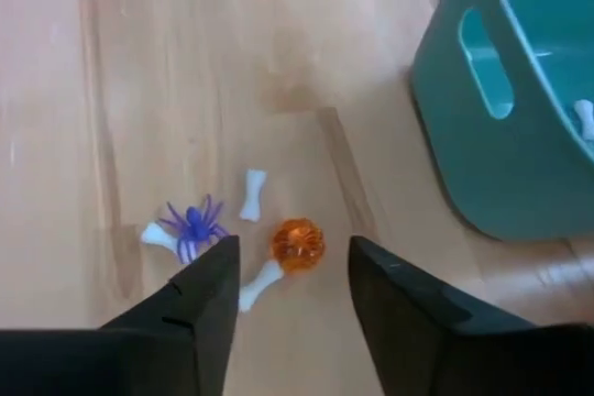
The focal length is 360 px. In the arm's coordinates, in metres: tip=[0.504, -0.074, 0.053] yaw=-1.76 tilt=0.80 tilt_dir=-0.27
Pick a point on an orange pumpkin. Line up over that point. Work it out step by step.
Orange pumpkin: at (298, 244)
Spot straight below the gripper: (281, 287)
Offset right in the image ~ 0.006 m
Offset up in the image ~ 0.016 m
Image right, in the arm's axes = (cos(yaw), sin(yaw)) = (cos(-1.76), sin(-1.76)) = (-0.188, -0.982)
Image up, in the arm's axes = (-sin(yaw), cos(yaw)) = (0.982, -0.188)
Move = offset right * image right + offset up * image up = 0.006 * (-0.188, -0.982) + 0.016 * (0.982, -0.188) = (0.015, -0.009) m
Target = tip + move = (0.504, -0.074) + (0.015, -0.009) = (0.519, -0.083) m
Length of the move = sqrt(0.015**2 + (-0.009)**2) = 0.017 m
Lined up before moving (within 0.02 m)? 0.017 < 0.02, so yes
